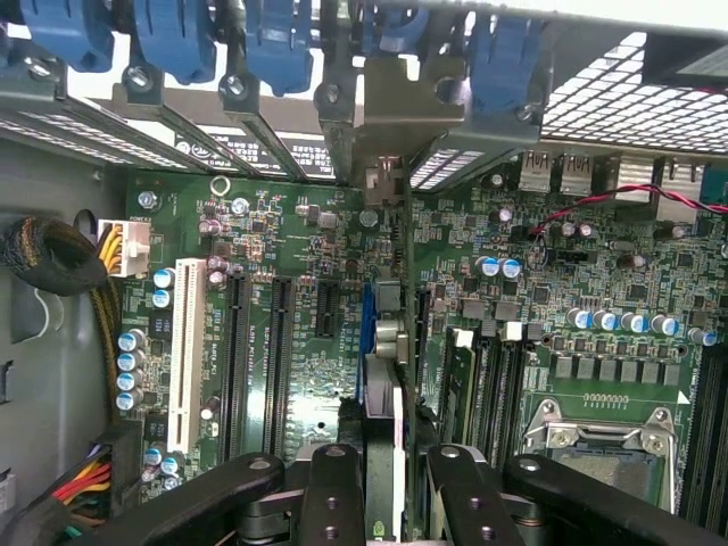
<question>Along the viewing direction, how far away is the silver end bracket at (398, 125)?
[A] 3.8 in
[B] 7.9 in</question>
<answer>A</answer>
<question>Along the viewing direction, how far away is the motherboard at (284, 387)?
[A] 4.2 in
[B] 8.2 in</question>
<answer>B</answer>
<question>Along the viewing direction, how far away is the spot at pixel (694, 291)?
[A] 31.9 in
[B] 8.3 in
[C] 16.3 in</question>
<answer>B</answer>
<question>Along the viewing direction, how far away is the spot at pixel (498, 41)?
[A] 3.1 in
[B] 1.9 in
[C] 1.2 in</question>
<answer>A</answer>
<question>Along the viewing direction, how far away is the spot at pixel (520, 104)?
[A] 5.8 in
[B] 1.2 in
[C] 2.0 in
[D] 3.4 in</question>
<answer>D</answer>
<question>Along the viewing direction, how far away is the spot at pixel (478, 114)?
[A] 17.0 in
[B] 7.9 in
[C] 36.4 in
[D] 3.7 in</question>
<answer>D</answer>
